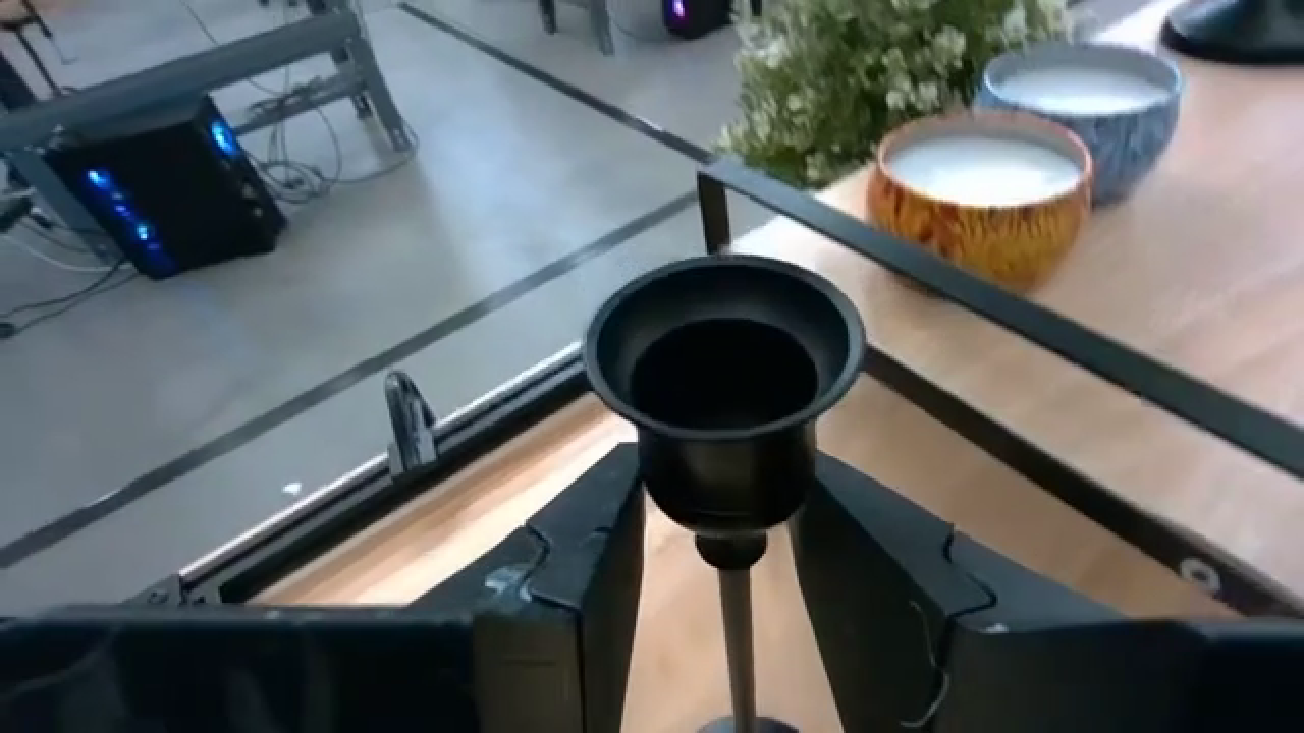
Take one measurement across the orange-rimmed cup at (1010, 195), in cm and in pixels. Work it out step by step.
Actual span ≈ 6.2 cm
Edges: (888, 136), (1078, 229)
Span in the image = sqrt((1078 - 888)^2 + (229 - 136)^2) = 212 px
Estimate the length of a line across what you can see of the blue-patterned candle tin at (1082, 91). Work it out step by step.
Actual span ≈ 5.9 cm
Edges: (1030, 49), (1159, 154)
Span in the image = sqrt((1159 - 1030)^2 + (154 - 49)^2) = 166 px
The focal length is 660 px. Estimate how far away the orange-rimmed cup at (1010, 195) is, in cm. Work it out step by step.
Depth = focal length * actual span / span in the image = 660 * 6.2 / 212 = 19.3 cm
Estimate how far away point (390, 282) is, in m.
2.041
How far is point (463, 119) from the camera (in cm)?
285.5
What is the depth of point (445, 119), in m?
2.878
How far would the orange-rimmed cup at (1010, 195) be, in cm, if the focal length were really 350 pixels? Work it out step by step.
Depth = focal length * actual span / span in the image = 350 * 6.2 / 212 = 10.2 cm
